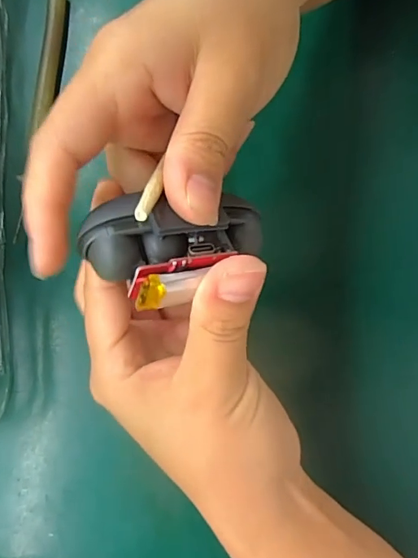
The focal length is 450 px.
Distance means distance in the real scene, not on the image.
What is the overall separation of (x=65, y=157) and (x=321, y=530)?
15.9 centimetres

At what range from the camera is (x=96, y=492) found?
8.92 inches

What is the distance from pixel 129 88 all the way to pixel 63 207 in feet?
0.132

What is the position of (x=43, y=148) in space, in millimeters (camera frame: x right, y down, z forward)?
(-51, -38, 132)

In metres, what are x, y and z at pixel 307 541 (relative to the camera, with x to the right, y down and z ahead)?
(0.035, 0.098, 0.165)

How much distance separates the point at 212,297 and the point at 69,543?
17.4 cm

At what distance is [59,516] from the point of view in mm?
222

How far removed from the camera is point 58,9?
0.284 metres

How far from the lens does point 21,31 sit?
0.294 meters

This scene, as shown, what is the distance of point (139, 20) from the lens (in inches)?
5.48

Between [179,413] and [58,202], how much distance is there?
79 millimetres

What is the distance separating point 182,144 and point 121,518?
0.628 feet

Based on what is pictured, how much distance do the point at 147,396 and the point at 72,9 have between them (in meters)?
0.267

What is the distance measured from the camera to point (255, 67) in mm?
149

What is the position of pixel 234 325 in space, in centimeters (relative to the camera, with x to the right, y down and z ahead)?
(0.6, 1.6, 14.2)

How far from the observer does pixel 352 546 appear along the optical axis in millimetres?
172

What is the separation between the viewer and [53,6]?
0.283m

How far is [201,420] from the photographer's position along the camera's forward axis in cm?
14.6
